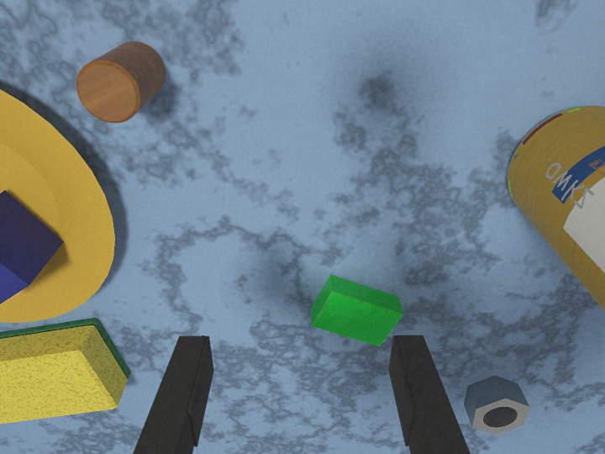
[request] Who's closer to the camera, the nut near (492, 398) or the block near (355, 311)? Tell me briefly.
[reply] The block is nearer the lens.
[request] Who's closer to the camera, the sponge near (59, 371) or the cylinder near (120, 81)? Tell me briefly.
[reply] The cylinder is nearer the lens.
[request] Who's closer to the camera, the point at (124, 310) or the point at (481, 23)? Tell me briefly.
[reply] The point at (481, 23) is nearer the lens.
